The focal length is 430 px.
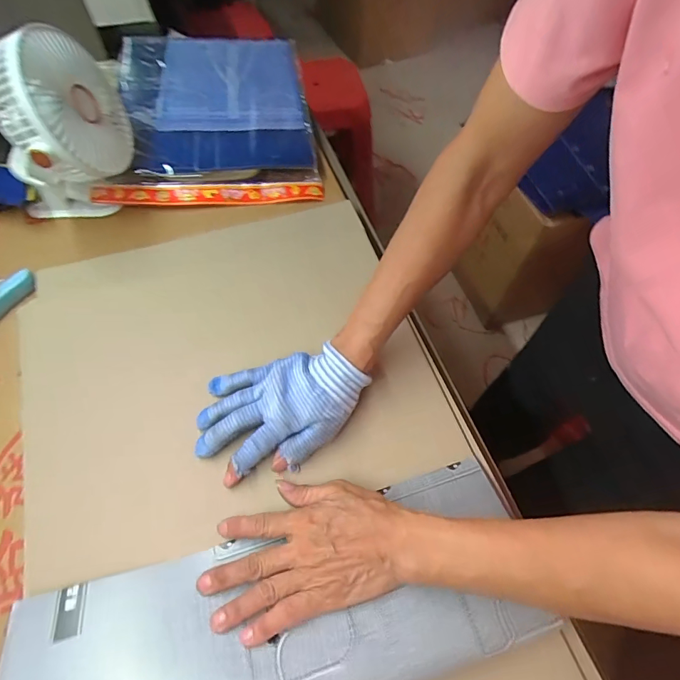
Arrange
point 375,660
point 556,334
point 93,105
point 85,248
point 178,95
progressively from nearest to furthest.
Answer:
point 375,660
point 93,105
point 85,248
point 178,95
point 556,334

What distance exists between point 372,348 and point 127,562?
291 mm

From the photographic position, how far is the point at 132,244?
1.882ft

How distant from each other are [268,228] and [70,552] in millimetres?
399

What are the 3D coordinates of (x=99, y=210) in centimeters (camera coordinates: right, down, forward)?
(-30.9, -16.6, 54.9)

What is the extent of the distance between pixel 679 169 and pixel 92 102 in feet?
1.822

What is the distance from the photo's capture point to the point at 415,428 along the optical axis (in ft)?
1.339

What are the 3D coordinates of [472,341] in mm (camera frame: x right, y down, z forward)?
(457, 4, 1468)

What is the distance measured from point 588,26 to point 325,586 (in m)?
0.384

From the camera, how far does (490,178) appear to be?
345 millimetres

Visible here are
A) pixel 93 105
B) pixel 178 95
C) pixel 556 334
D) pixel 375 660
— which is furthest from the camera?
pixel 556 334

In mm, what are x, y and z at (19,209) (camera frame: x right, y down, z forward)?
(-402, -164, 536)

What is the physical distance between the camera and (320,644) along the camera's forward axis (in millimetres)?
304

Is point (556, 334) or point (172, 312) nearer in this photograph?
point (172, 312)

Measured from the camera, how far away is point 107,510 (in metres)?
0.409

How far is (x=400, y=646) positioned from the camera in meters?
0.306

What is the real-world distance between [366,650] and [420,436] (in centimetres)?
17.5

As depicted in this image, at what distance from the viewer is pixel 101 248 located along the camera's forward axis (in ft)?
1.847

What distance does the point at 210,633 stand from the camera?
1.013ft

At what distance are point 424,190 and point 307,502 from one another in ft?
0.924

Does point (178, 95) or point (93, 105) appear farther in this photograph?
point (178, 95)

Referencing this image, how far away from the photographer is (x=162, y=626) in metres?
0.311

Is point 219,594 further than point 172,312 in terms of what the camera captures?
No
